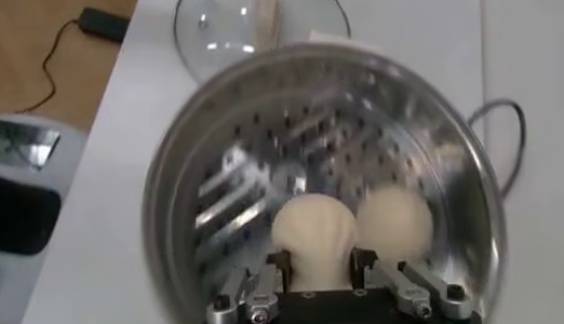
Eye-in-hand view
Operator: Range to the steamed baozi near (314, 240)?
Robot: 22.3 centimetres
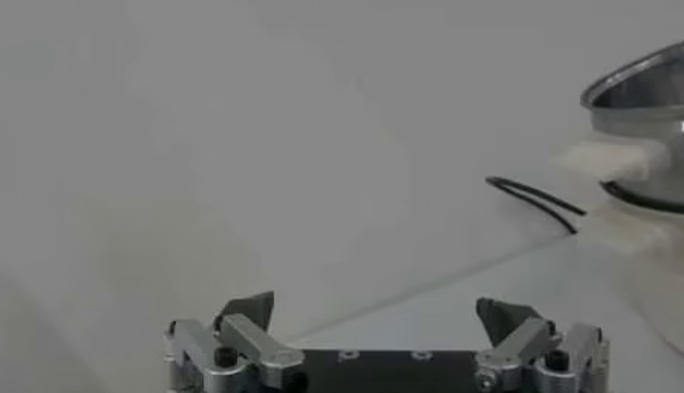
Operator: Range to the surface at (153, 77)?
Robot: 57.2 centimetres
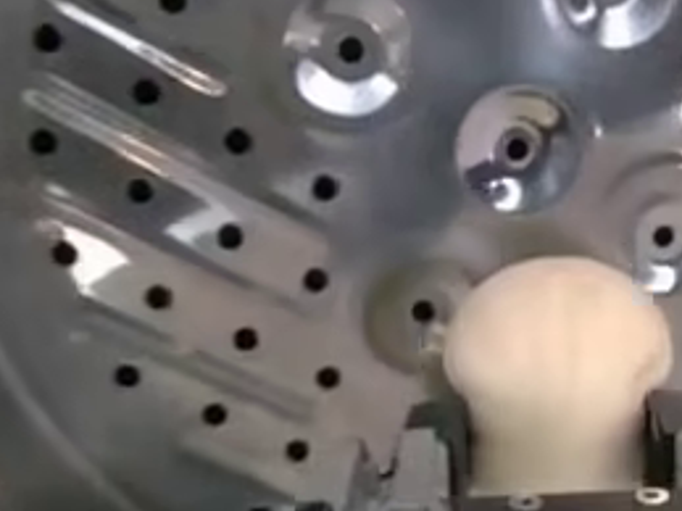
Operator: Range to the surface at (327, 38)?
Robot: 21.9 centimetres
